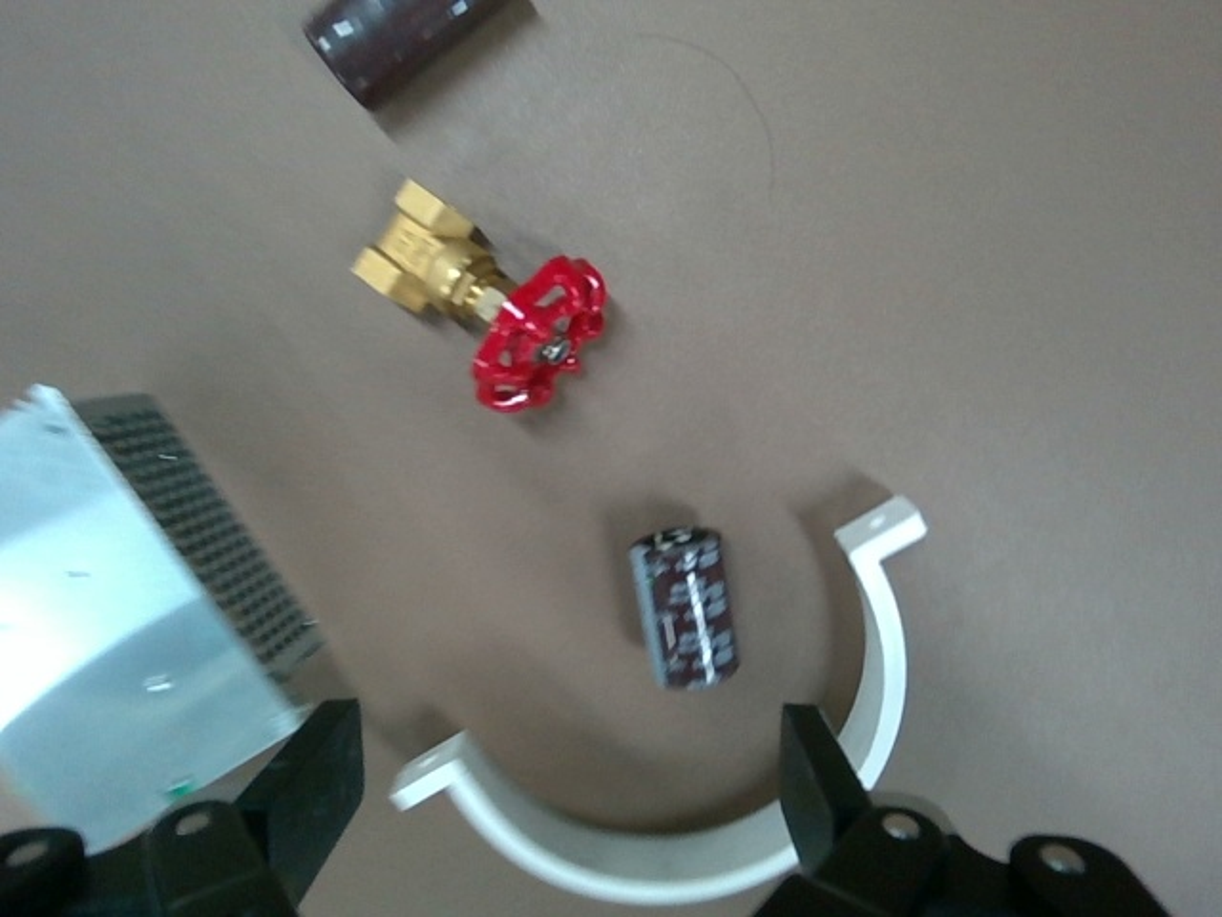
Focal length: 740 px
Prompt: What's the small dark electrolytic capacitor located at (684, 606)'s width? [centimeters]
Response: 3.0 cm.

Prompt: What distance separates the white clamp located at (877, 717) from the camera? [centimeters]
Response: 24.0 cm.

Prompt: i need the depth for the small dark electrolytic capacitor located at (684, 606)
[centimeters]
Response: 23.6 cm.

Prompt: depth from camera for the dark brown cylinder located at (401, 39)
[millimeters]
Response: 216 mm.

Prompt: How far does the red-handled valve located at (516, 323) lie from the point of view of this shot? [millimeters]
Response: 199 mm.

